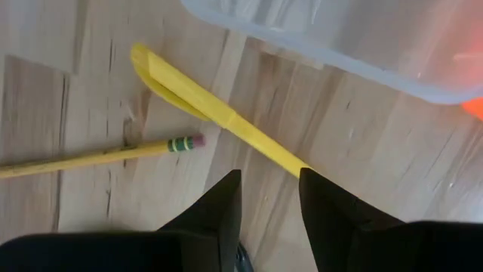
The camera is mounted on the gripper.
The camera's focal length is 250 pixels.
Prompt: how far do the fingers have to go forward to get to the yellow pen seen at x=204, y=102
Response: Approx. 33 millimeters

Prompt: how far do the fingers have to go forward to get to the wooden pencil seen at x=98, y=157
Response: Approx. 36 millimeters

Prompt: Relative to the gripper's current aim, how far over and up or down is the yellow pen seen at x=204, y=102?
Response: 33 millimeters left / 27 millimeters up

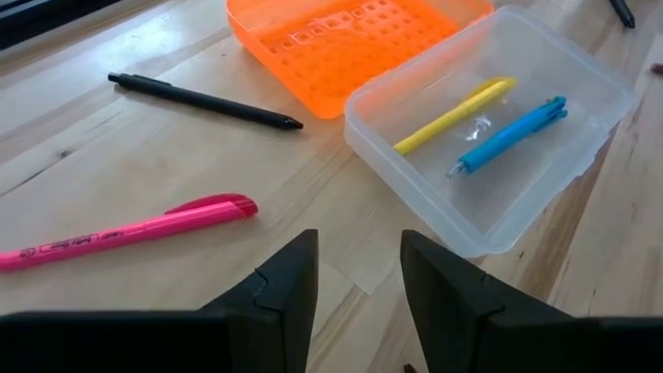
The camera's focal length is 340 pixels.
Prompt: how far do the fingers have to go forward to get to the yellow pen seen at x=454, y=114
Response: Approx. 170 millimeters

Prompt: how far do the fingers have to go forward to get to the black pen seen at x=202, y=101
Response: Approx. 151 millimeters

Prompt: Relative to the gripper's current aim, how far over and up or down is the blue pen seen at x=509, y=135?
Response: 123 millimeters right / 7 millimeters up

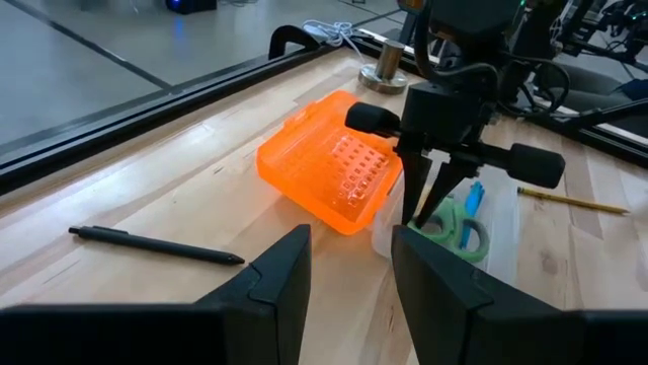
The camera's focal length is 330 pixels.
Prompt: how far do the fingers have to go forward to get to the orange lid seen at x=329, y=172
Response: Approx. 277 millimeters

